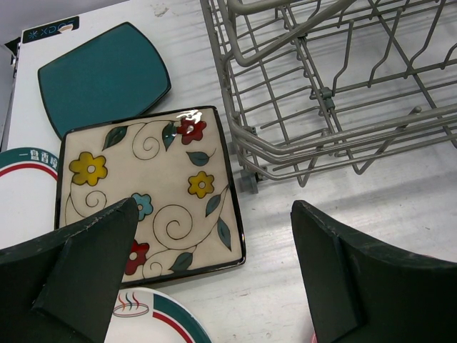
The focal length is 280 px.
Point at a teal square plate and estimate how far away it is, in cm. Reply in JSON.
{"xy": [110, 78], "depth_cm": 41.6}
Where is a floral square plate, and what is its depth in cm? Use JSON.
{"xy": [166, 160], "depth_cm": 35.6}
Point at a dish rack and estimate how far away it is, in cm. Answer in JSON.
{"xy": [332, 85], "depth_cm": 37.6}
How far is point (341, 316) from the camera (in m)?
0.086
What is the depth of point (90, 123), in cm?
39.1
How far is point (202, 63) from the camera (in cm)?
42.6
